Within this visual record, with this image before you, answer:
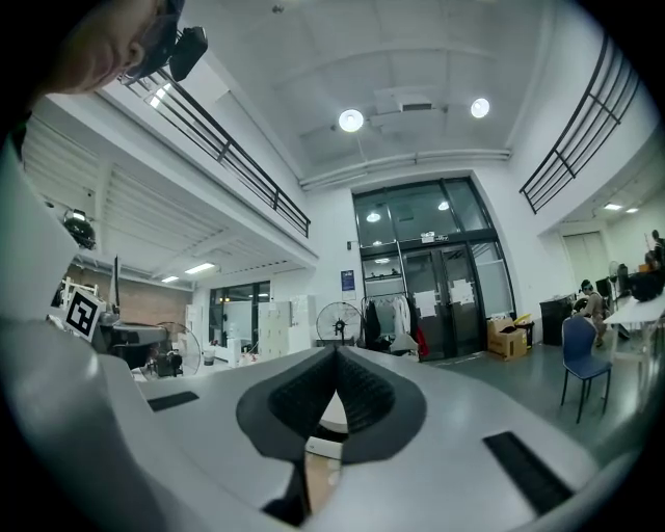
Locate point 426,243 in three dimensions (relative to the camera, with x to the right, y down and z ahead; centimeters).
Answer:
(215.4, -62.8, 343.5)

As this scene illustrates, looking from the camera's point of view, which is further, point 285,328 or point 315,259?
point 315,259

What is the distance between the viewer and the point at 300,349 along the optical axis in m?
2.96

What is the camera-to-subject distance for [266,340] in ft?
10.92

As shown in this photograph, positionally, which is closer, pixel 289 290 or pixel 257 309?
pixel 289 290

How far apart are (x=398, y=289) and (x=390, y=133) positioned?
169.98 inches

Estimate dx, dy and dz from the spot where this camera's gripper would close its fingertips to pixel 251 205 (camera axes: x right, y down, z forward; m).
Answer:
(-1.142, -0.930, 1.780)

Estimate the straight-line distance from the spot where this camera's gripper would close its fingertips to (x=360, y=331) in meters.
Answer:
3.38

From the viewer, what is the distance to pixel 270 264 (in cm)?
422.9

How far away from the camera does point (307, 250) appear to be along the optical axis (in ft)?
11.30

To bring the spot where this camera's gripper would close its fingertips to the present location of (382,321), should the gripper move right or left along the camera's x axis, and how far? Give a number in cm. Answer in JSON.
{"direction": "right", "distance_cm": 104.0}

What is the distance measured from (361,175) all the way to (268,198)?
2.58 metres

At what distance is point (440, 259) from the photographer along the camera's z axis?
3325mm

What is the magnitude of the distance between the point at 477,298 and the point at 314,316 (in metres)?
3.83

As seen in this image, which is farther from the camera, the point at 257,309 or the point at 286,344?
the point at 257,309

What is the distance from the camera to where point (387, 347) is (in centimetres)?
310.4

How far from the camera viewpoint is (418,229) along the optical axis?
3709 mm

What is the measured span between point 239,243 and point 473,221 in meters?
5.70

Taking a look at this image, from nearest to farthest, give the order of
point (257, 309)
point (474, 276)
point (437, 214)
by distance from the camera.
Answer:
point (474, 276) → point (437, 214) → point (257, 309)

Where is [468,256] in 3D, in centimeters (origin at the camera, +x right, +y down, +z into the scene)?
(317.6, -33.1, 313.4)

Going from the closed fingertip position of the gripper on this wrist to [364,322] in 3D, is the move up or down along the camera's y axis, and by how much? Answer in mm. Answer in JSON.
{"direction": "down", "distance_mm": 1035}

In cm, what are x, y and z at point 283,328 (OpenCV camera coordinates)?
(-119.3, 131.8, 326.8)

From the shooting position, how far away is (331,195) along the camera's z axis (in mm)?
4284

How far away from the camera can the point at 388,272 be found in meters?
3.62

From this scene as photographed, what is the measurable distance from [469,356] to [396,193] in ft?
14.89

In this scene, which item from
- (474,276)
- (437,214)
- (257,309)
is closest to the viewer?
(474,276)

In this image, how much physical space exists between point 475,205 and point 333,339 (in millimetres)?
5204
